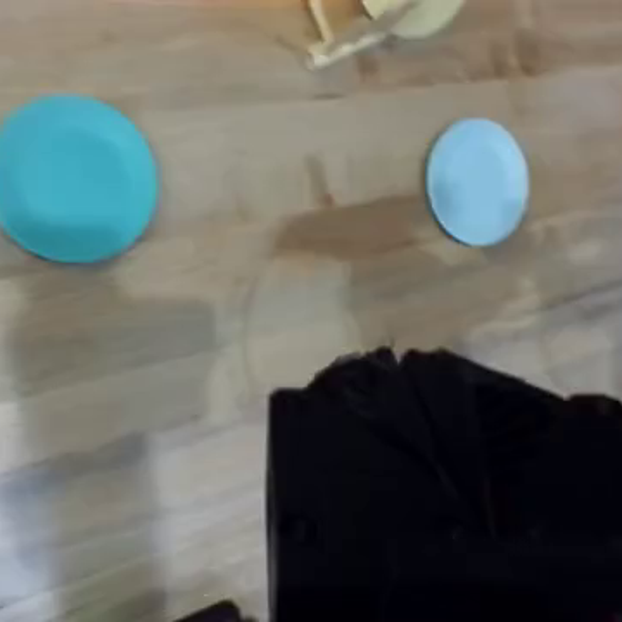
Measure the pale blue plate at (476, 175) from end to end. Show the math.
Real span ≈ 11.3 cm
Edges: (477, 120), (477, 246)
Span in pixels = 246 − 120 = 126 px
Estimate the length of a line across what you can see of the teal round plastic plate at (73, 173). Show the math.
Real span ≈ 11.3 cm
Edges: (72, 95), (72, 261)
Span in pixels = 261 − 95 = 166 px
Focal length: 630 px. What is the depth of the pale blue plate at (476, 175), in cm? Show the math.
Distance from the camera = focal length × real span ÷ span in pixels = 630 × 11.3 ÷ 126 = 56.5 cm
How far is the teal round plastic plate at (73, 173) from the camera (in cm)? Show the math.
Distance from the camera = focal length × real span ÷ span in pixels = 630 × 11.3 ÷ 166 = 42.9 cm
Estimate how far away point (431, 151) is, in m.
0.55
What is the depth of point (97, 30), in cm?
44.3
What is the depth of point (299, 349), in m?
0.51
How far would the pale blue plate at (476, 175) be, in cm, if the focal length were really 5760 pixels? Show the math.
Distance from the camera = focal length × real span ÷ span in pixels = 5760 × 11.3 ÷ 126 = 516.6 cm
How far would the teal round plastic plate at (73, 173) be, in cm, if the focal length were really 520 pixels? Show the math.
Distance from the camera = focal length × real span ÷ span in pixels = 520 × 11.3 ÷ 166 = 35.4 cm
